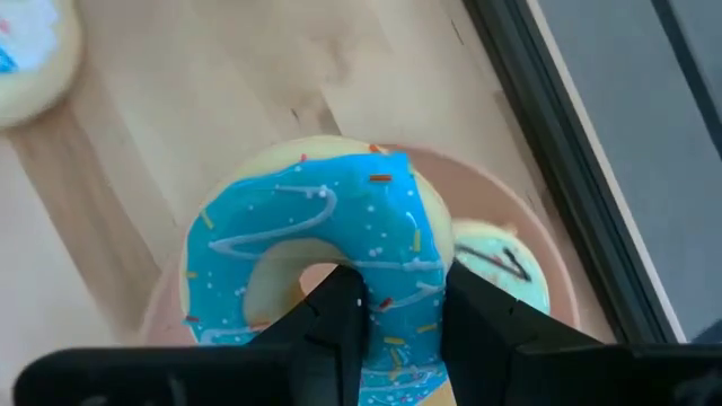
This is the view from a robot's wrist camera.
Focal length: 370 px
1. How far from the spot at (146, 68) is the large cyan-iced donut near (296, 230)?
5.2 inches
2. How far from the spot at (151, 63) is the spot at (351, 116)?
3.6 inches
3. How far from the spot at (7, 250) is the spot at (407, 367)?
6.5 inches
